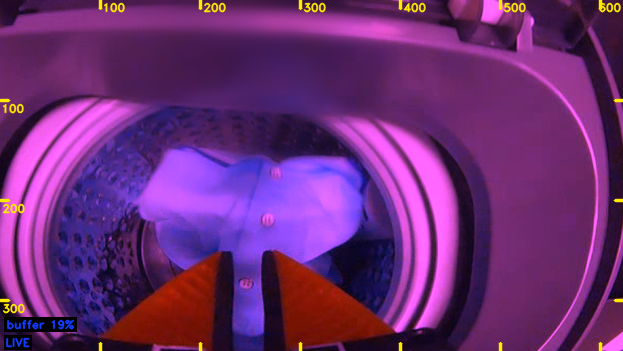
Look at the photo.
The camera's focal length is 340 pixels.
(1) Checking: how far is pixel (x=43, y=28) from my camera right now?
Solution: 100 millimeters
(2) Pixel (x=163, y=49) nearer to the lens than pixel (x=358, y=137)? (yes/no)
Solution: Yes
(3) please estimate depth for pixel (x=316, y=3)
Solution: 118 millimeters
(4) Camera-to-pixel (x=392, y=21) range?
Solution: 119 millimeters
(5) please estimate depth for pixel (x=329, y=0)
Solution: 118 millimeters
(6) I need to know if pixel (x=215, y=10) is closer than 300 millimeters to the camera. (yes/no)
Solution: Yes
